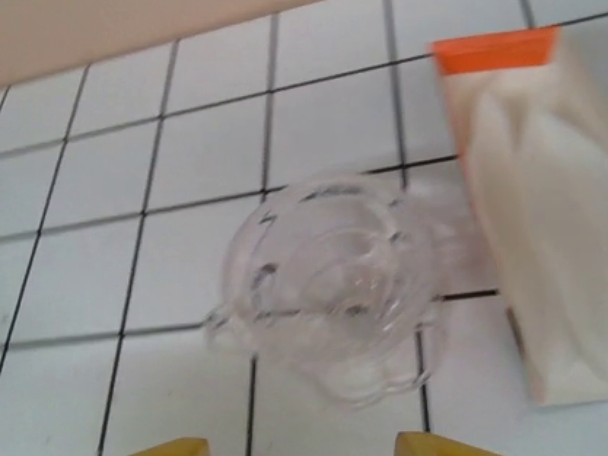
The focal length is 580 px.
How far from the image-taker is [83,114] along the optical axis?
0.53 m

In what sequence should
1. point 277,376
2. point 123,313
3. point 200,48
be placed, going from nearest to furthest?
point 277,376, point 123,313, point 200,48

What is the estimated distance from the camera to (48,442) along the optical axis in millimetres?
361

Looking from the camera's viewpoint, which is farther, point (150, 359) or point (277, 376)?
point (150, 359)

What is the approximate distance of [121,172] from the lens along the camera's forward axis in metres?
0.47

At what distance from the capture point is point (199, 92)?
49.8 centimetres

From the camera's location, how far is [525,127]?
23.3cm

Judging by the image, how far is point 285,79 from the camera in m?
0.47

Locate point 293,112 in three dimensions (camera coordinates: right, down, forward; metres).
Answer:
(-0.008, -0.089, 0.450)

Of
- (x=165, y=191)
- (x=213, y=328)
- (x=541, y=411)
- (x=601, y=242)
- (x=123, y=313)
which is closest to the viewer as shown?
(x=601, y=242)

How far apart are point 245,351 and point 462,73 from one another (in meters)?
0.20

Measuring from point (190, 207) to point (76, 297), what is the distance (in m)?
0.11

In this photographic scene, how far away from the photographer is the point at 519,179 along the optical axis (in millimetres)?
230

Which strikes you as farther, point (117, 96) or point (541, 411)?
point (117, 96)

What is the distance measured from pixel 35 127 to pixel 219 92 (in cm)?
19.5

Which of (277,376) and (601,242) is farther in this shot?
(277,376)

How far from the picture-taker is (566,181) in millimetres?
226

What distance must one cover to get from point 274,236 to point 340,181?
0.146 feet

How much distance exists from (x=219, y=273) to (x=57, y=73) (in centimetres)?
33.2

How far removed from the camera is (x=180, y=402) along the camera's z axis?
34.8 centimetres

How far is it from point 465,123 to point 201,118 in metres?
0.28

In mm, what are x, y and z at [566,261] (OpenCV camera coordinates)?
(106, 14, 234)

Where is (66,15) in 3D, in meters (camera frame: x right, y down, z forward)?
(-0.220, -0.196, 0.532)
